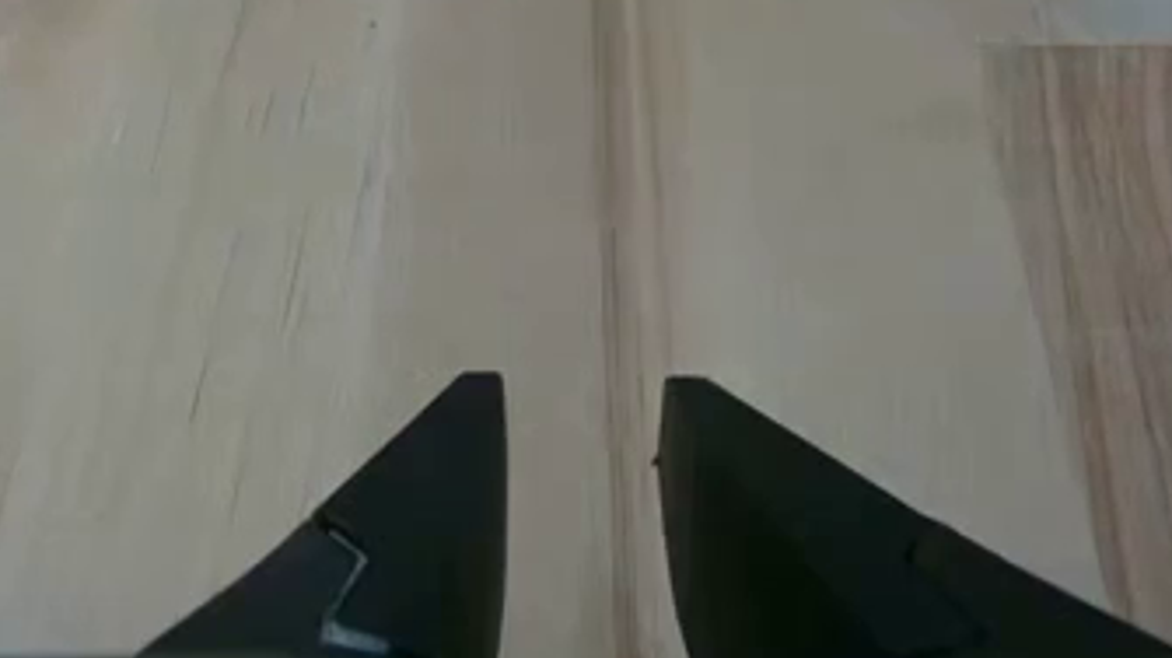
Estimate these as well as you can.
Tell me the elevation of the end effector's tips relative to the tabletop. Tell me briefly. The tool tip's height over the tabletop is 3.6 cm.
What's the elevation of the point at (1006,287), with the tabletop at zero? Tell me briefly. Measured up from the tabletop, the point at (1006,287) is at 0.0 cm.
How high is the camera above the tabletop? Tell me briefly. The camera is 13.9 cm above the tabletop.
